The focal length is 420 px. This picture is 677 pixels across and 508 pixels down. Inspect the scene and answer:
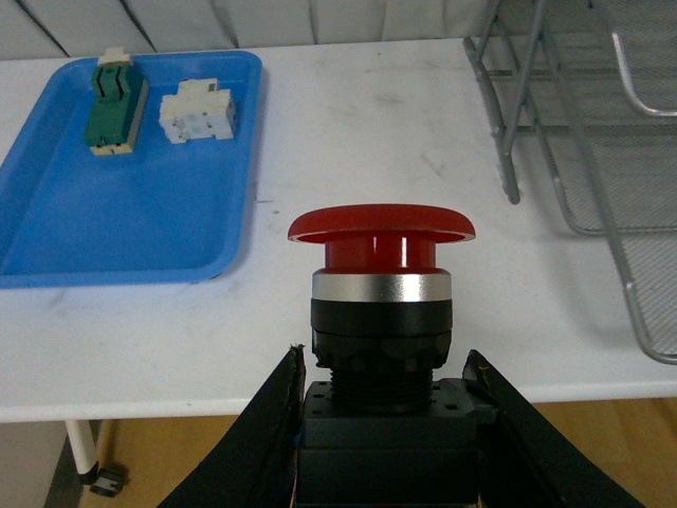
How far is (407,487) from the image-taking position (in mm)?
71

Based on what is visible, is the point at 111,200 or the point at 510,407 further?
the point at 111,200

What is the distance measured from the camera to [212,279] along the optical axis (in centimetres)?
40.5

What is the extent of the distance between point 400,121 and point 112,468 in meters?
0.997

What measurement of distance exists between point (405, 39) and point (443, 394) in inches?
23.72

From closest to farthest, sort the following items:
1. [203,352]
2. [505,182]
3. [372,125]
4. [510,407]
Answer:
[510,407]
[203,352]
[505,182]
[372,125]

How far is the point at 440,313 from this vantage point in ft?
0.263

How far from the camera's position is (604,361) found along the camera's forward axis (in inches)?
13.64

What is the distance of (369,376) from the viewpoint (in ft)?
0.251

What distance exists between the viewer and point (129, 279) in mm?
378

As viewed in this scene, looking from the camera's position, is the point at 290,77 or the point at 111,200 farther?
the point at 290,77

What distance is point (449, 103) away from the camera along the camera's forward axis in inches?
20.52

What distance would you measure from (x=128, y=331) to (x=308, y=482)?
1.185 ft

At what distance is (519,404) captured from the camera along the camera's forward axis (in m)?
0.078

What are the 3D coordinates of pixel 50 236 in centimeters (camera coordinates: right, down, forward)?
(-30.9, -2.5, 44.8)

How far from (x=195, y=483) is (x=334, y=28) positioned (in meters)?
0.602

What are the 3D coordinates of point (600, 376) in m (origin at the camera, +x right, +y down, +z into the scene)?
(0.213, 0.094, 0.340)

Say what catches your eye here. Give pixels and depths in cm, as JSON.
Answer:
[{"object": "button", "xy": [381, 307], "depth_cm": 7.6}, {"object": "green-and-cream component", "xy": [111, 101], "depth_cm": 51.2}, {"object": "white terminal block", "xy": [198, 111], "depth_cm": 48.0}]
